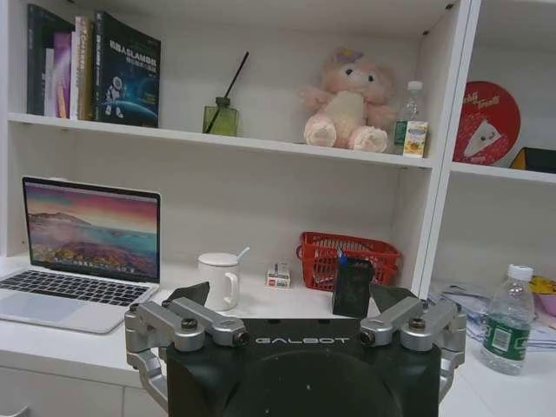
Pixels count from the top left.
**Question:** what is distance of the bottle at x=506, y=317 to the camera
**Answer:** Around 532 mm.

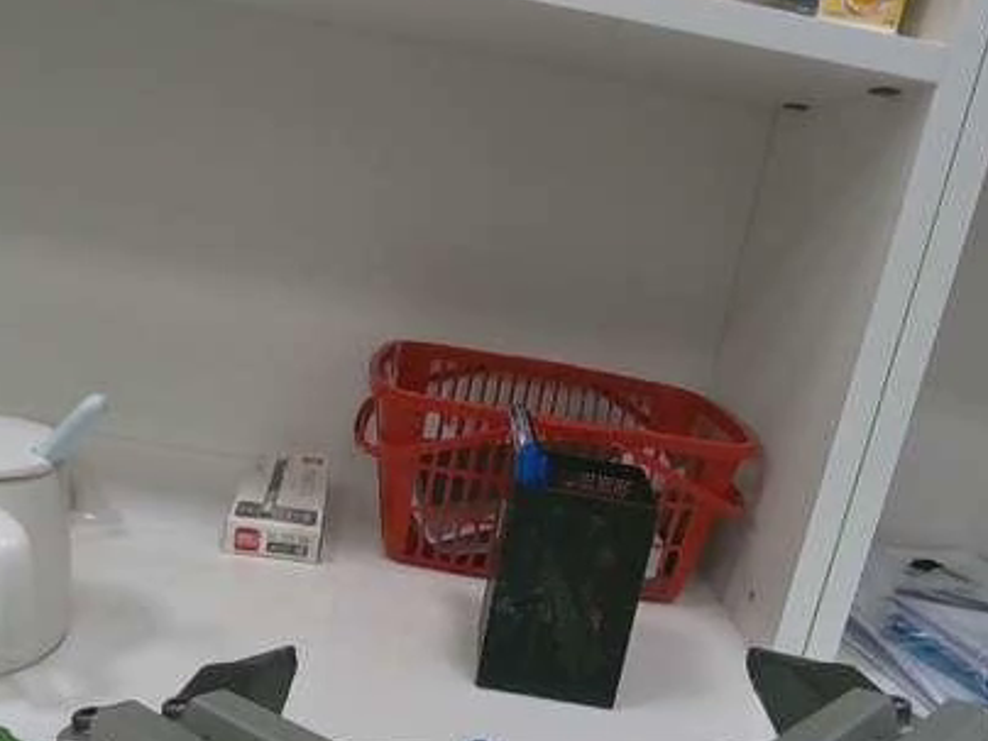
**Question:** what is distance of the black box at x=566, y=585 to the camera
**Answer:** Around 451 mm.

